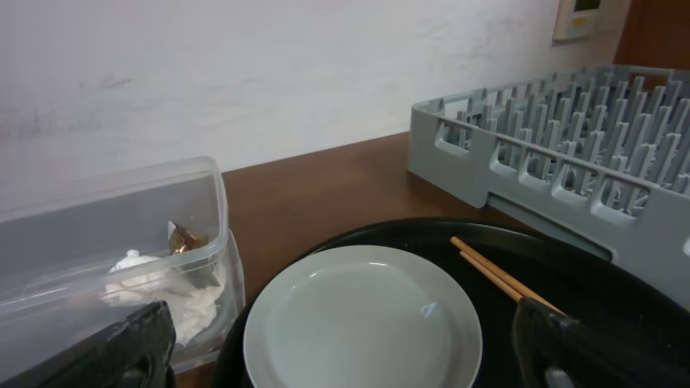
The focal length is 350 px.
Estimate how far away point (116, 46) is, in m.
0.48
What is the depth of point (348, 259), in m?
0.36
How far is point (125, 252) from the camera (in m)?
0.40
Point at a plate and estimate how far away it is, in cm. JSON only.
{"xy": [362, 321], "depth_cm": 30.5}
